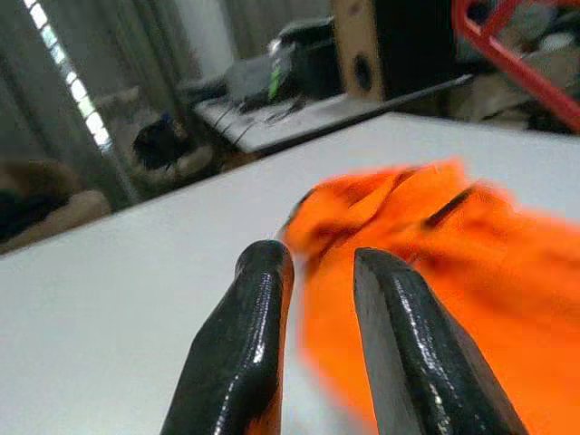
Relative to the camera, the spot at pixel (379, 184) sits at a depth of thirty-four centimetres.
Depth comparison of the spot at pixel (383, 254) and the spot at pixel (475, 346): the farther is the spot at pixel (383, 254).
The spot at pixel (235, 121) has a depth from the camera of one hundred six centimetres.
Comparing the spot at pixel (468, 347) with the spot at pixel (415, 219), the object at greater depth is the spot at pixel (415, 219).
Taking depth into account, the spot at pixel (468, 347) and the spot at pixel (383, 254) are three centimetres apart.
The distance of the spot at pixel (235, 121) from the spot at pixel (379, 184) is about eighty-one centimetres.
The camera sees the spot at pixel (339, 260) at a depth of thirty centimetres.
